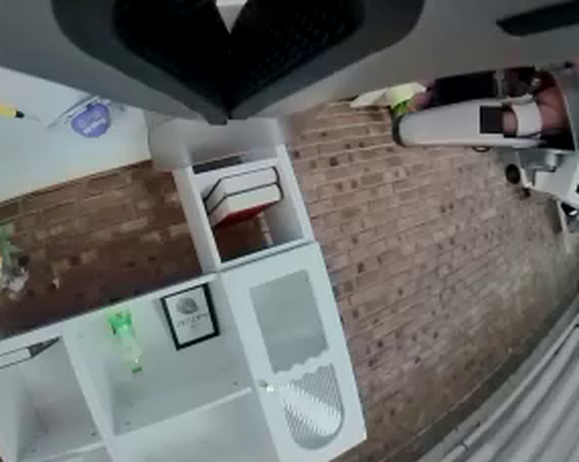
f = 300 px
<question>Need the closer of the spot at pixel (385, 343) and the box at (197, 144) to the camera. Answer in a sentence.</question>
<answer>The box at (197, 144) is closest.</answer>
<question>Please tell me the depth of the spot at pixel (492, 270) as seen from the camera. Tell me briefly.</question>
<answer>Roughly 1805 millimeters.</answer>
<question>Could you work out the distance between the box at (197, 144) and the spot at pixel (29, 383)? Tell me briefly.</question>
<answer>894 millimeters or so.</answer>
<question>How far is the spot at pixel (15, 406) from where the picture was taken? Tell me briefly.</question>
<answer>About 550 millimeters from the camera.</answer>
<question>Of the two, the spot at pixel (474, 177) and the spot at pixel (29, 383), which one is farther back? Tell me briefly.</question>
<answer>Probably the spot at pixel (474, 177).</answer>
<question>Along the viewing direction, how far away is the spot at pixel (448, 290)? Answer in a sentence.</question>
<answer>It's 1581 millimeters away.</answer>
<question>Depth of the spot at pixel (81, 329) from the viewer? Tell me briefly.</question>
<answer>Roughly 653 millimeters from the viewpoint.</answer>
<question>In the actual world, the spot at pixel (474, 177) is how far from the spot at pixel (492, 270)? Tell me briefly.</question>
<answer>About 577 millimeters apart.</answer>
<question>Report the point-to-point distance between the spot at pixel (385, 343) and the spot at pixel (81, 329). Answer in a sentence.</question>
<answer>That's roughly 1233 millimeters.</answer>
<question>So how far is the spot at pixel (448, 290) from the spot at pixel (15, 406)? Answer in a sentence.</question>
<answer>I get 1916 millimeters.</answer>
